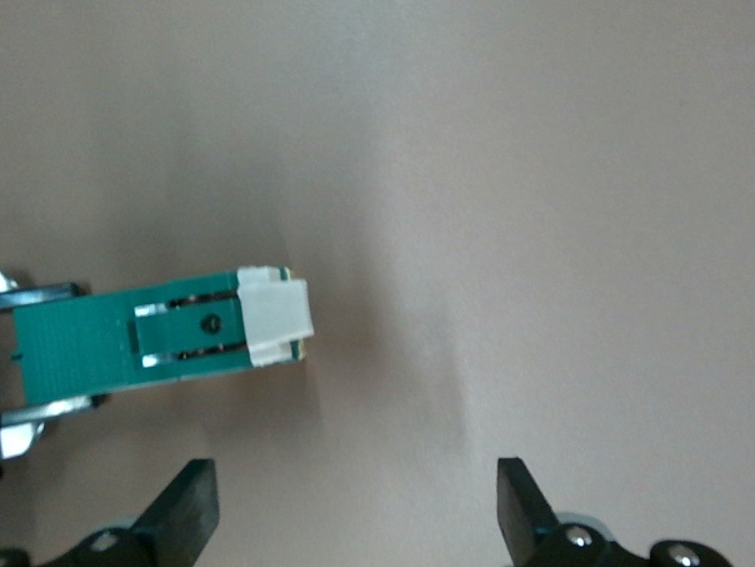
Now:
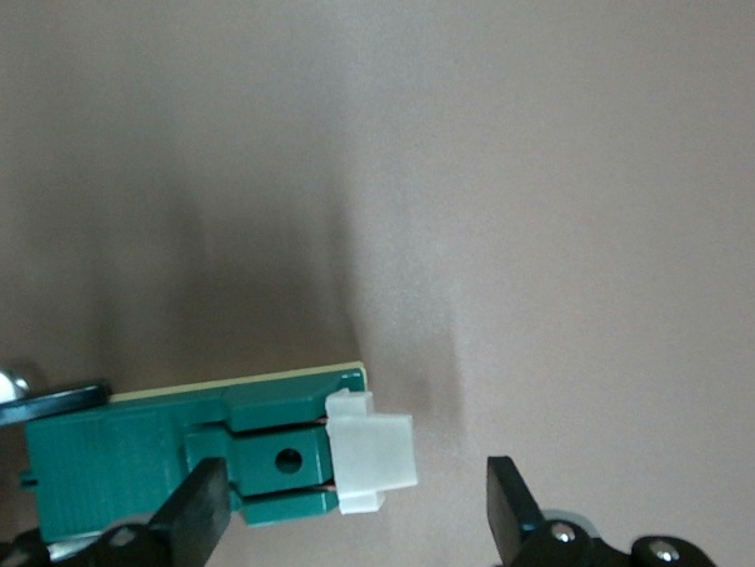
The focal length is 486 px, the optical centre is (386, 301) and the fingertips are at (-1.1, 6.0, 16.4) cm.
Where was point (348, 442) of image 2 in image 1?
[256, 304]
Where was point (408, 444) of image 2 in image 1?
[301, 302]
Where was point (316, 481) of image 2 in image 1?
[233, 339]
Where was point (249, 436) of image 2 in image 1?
[181, 307]
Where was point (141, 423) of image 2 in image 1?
[102, 307]
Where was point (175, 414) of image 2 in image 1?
[128, 299]
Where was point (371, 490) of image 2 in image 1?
[274, 341]
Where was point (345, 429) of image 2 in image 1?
[253, 294]
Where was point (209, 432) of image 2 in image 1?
[154, 312]
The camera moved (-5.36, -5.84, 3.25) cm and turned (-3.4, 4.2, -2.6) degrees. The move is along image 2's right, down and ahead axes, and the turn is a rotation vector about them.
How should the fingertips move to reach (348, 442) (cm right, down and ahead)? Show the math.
In image 1: (256, 304)
Lens distortion: small
With the camera's turn undone = (256, 304) rotated by (3.4, -4.2, 2.6) degrees = (217, 268)
Disparity in y = 268 - 442 = -174 px
Pixels from centre = 268 - 301 = -33 px
Depth = (focal length · move down - pixels from centre · move ahead) / disparity = (486 · (-5.84) - (-33) · 3.25) / (-174) = (-2838.24 - (-107.25)) / (-174) = -2730.99 / (-174) = 15.7 cm
Right of the camera = (x - centre x) · depth / focal length = (348 - 386) · 15.7 / 486 = -1.2 cm
Down from the camera = (y - centre y) · depth / focal length = (442 - 301) · 15.7 / 486 = 4.6 cm
Offset = (right, down, depth) - fingertips = (-1.2, 4.6, 15.7) - (-1.1, 6.0, 16.4) = (-0.1, -1.4, -0.7) cm
Between the fingers? maybe
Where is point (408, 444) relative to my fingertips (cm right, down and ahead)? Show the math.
In image 1: (301, 302)
Lens distortion: small
With the camera's turn undone = (301, 302) rotated by (3.4, -4.2, 2.6) degrees = (264, 268)
Disparity in y = 268 - 444 = -176 px
Pixels from centre = 268 - 301 = -33 px
Depth = (focal length · move down - pixels from centre · move ahead) / disparity = (486 · (-5.84) - (-33) · 3.25) / (-176) = (-2838.24 - (-107.25)) / (-176) = -2730.99 / (-176) = 15.5 cm
Right of the camera = (x - centre x) · depth / focal length = (408 - 386) · 15.5 / 486 = 0.7 cm
Down from the camera = (y - centre y) · depth / focal length = (444 - 301) · 15.5 / 486 = 4.6 cm
Offset = (right, down, depth) - fingertips = (0.7, 4.6, 15.5) - (-1.1, 6.0, 16.4) = (1.8, -1.4, -0.9) cm
Between the fingers? maybe
